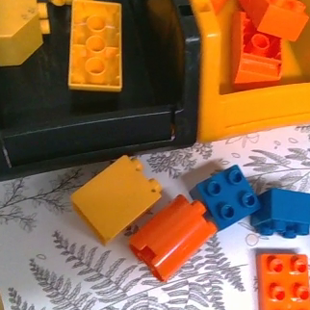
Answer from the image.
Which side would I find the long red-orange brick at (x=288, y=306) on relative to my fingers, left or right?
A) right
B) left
A

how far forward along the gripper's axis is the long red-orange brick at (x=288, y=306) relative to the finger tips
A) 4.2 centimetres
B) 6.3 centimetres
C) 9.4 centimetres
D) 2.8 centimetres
C

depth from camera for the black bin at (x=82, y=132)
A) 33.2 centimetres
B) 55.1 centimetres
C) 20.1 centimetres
C

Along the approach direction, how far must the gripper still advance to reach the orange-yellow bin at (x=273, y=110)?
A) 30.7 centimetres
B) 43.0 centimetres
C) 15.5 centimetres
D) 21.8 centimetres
C

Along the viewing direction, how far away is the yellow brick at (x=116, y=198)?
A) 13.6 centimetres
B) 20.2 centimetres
B

